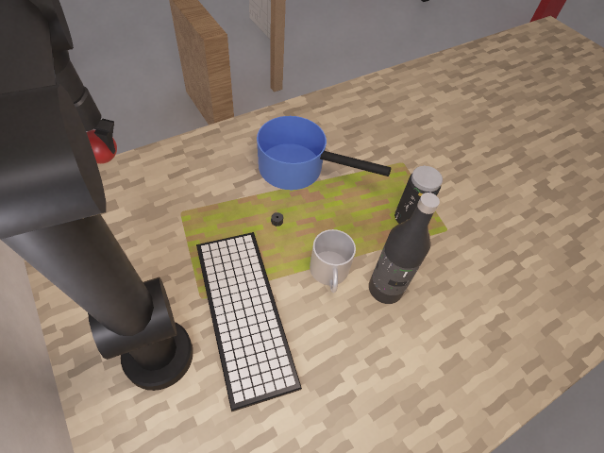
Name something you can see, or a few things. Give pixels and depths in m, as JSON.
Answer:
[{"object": "jar", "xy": [415, 189], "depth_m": 0.893}, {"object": "mug", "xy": [333, 253], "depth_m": 0.938}, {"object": "pot", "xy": [298, 148], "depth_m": 1.126}, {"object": "bottle", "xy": [403, 253], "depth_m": 0.727}]

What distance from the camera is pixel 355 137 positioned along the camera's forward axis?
46.21 inches

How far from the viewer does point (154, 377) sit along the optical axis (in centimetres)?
72.8

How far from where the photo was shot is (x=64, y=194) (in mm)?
269

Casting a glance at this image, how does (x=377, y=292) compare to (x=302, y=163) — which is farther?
(x=302, y=163)

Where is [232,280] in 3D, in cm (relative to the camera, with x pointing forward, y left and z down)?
(86.7, 14.4, 11.3)

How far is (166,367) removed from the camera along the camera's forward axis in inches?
29.06

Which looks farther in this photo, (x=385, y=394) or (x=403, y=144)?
(x=403, y=144)

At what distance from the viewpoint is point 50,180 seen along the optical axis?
10.23 inches

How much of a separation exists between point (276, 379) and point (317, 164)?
1.660 ft

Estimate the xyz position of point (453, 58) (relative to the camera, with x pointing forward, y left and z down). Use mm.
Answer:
(1440, -524, -580)

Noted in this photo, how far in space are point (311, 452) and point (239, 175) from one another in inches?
25.59

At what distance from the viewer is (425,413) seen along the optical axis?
75.6cm

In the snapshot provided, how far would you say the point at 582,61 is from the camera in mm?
1487

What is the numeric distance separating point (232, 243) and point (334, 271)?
241 millimetres

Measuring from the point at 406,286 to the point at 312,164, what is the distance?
14.29 inches

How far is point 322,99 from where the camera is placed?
4.140ft

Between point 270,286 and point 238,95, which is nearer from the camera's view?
point 270,286
